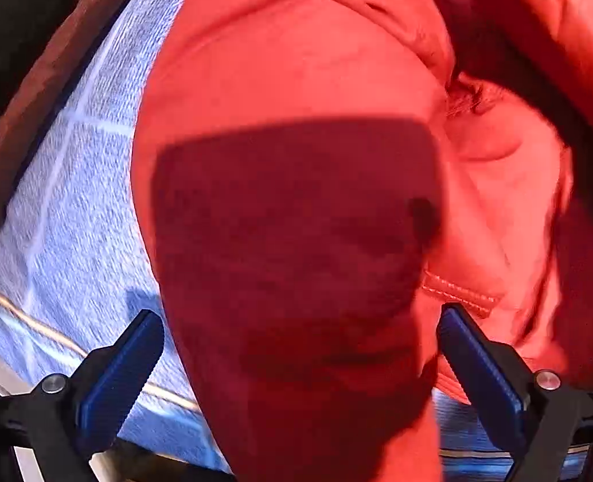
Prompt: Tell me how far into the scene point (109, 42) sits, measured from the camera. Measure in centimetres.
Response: Depth: 20.5 centimetres.

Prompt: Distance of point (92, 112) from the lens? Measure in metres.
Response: Close to 0.213 metres.

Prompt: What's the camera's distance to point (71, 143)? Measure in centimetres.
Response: 21.3 centimetres.

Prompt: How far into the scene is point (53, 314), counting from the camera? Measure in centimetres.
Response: The camera is 21.4 centimetres from point (53, 314).

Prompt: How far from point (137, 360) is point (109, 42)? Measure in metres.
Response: That's roughly 0.232 metres.

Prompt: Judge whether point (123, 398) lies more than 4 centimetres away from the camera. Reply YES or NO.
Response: YES

